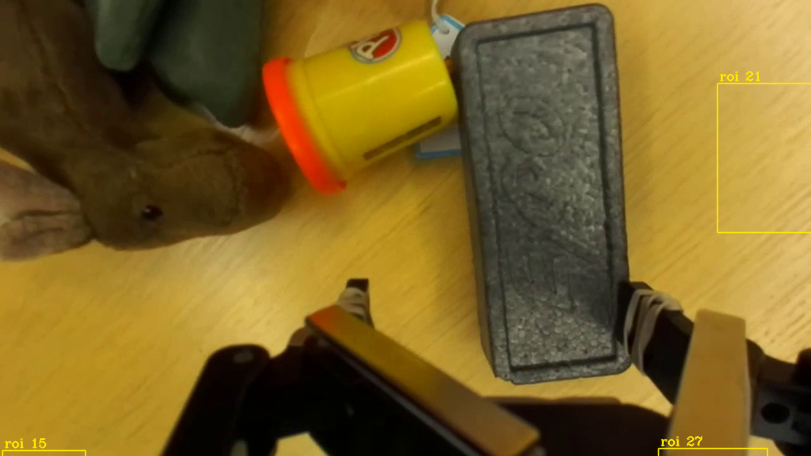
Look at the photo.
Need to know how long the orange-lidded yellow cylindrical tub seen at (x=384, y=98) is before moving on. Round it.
6 cm.
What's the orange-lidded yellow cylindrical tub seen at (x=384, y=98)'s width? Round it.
4 cm.
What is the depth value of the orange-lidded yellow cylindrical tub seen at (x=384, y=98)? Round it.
15 cm.
